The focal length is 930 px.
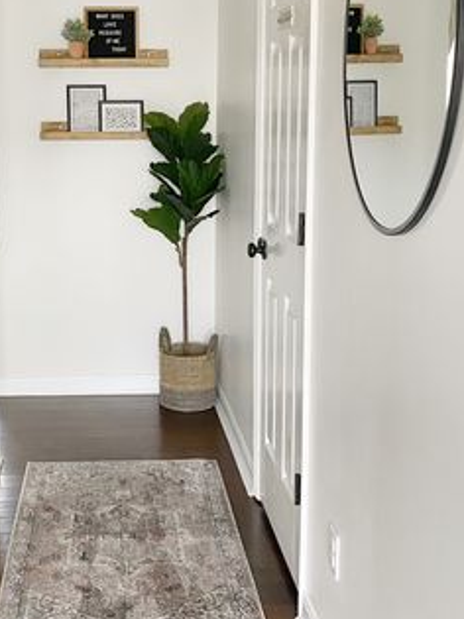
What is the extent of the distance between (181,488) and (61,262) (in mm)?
1518

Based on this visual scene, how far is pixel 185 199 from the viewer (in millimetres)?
4256

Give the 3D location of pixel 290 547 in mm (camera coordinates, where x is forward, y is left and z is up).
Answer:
(2921, -174, -730)

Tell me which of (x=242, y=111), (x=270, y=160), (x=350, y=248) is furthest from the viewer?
(x=242, y=111)

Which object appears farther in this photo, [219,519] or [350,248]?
[219,519]

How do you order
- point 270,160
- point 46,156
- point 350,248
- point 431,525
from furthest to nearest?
1. point 46,156
2. point 270,160
3. point 350,248
4. point 431,525

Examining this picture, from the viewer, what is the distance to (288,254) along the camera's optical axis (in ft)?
9.56

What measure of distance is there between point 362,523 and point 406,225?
0.73 m

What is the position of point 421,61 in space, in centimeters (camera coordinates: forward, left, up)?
(162, -33, 43)

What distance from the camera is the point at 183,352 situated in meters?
4.55

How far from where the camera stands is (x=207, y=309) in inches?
188

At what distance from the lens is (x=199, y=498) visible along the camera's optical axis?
351cm

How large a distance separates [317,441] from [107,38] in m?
2.62

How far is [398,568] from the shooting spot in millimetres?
1834

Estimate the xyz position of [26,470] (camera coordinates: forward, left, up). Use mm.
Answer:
(3736, 835, -654)

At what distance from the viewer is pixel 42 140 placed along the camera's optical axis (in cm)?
444

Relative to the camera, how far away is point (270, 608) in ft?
9.10

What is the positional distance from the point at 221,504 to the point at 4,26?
8.14 feet

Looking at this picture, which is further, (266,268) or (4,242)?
(4,242)

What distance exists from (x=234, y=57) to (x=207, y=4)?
0.66 metres

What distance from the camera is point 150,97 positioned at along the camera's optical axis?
4496mm

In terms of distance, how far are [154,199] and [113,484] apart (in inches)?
55.6

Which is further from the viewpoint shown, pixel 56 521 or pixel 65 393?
pixel 65 393
